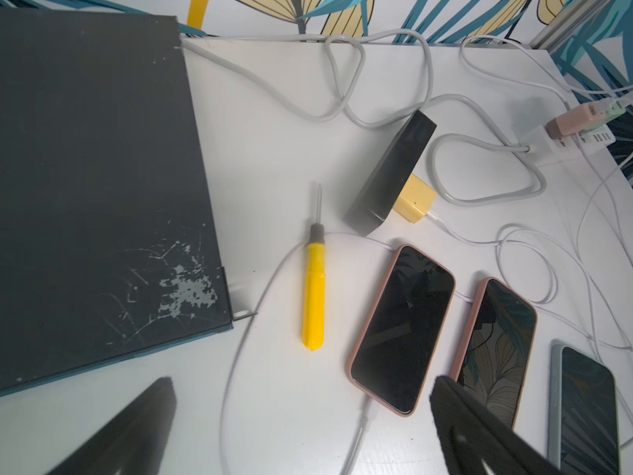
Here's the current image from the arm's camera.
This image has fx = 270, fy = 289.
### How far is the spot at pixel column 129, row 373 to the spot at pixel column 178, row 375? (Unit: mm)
My estimate is 36 mm.

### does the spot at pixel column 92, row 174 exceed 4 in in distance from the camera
yes

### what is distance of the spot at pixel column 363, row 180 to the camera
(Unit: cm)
Roughly 32.8 cm from the viewpoint.

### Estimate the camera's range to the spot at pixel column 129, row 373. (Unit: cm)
It's 20.5 cm away.

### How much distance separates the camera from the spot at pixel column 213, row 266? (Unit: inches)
Close to 8.1 in.

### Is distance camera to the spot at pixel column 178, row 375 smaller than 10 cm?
no

